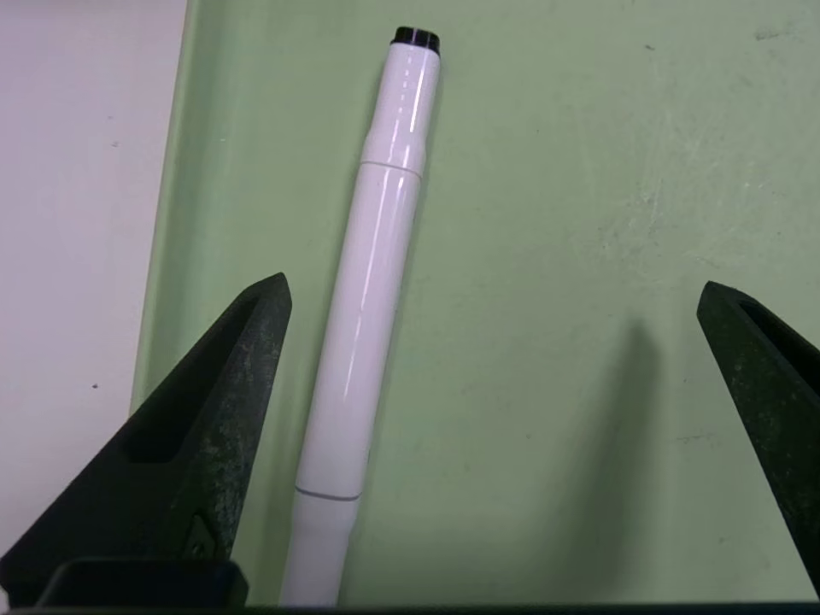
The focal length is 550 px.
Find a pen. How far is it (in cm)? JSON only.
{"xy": [372, 291], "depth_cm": 13.4}
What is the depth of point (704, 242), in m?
0.147
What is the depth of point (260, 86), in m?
0.150
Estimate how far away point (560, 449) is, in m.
0.145
